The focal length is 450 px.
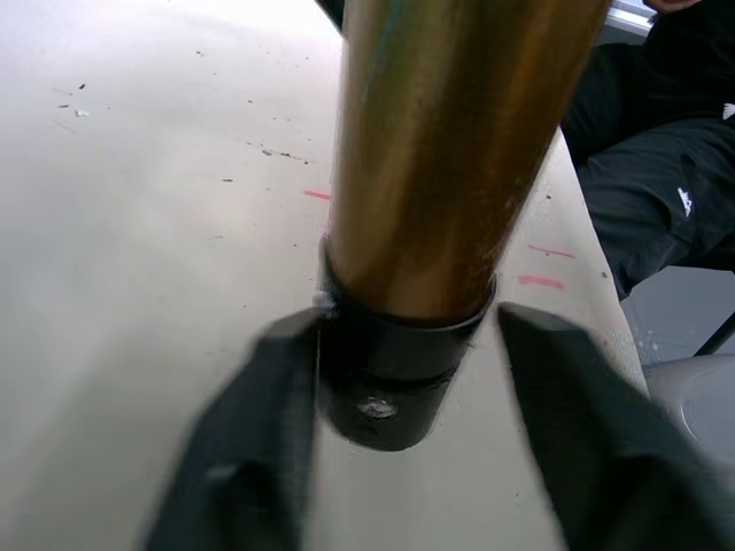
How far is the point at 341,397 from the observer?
0.092 meters

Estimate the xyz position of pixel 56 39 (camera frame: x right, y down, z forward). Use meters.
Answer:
(-0.130, -0.098, 0.188)

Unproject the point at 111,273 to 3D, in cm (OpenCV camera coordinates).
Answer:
(-7.4, 0.0, 13.1)

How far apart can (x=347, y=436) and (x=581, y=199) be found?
0.179m

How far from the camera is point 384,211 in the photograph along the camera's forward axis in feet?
0.209

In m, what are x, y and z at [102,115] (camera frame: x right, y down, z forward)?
(-0.100, -0.060, 0.169)

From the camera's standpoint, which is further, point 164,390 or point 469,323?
point 164,390

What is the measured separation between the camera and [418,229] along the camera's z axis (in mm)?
63

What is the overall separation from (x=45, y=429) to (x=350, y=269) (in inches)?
3.31

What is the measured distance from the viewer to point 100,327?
12.0 cm

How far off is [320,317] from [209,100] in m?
0.145

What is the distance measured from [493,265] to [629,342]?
132 millimetres

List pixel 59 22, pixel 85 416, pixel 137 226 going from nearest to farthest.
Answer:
pixel 85 416 < pixel 137 226 < pixel 59 22

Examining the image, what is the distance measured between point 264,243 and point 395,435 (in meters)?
0.081

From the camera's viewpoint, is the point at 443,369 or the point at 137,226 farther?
the point at 137,226

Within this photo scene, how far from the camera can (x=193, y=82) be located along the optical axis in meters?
0.196

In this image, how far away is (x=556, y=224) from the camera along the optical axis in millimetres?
206

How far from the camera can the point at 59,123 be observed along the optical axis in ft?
0.529

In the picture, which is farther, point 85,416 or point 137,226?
point 137,226

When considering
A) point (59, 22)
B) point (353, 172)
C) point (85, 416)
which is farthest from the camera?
point (59, 22)

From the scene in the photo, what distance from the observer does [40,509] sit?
0.094 m

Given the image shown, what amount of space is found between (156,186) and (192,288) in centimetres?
4.5

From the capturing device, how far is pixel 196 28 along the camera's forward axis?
0.726 ft
